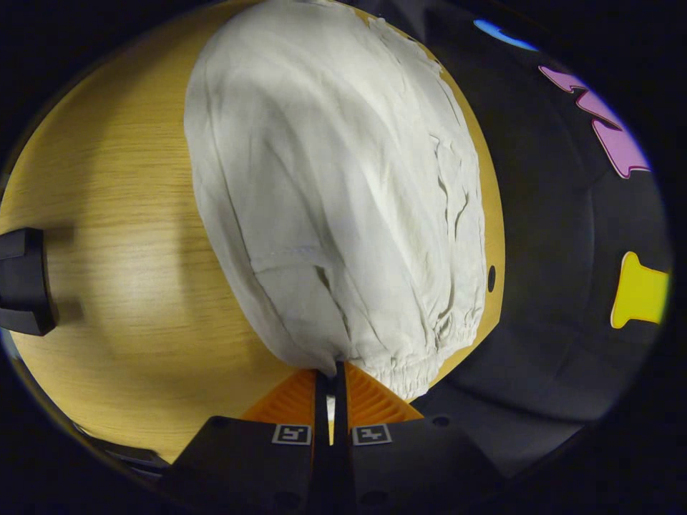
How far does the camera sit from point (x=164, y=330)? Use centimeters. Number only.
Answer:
8.3
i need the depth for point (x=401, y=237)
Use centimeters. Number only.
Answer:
17.5
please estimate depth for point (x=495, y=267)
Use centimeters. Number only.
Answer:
38.3
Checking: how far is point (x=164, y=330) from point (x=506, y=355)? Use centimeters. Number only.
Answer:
62.6
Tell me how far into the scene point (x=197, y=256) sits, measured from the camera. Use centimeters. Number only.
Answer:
9.6
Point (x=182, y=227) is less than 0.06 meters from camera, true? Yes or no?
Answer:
No.
